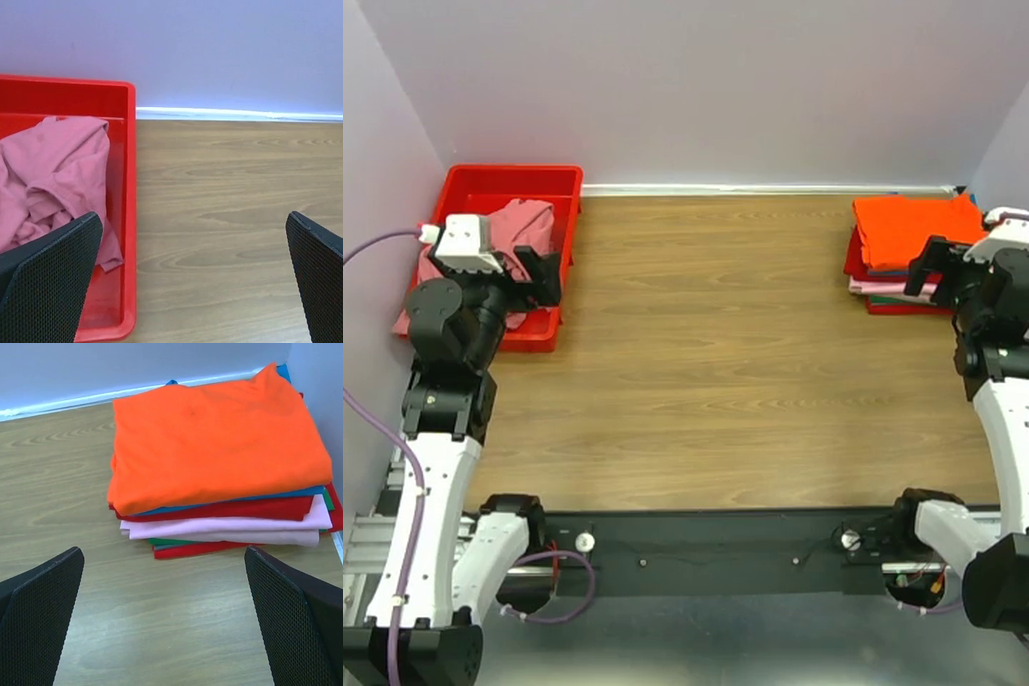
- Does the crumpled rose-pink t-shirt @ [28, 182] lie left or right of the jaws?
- left
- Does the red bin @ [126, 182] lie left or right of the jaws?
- left
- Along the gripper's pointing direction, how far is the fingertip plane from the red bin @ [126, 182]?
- around 21.0 cm
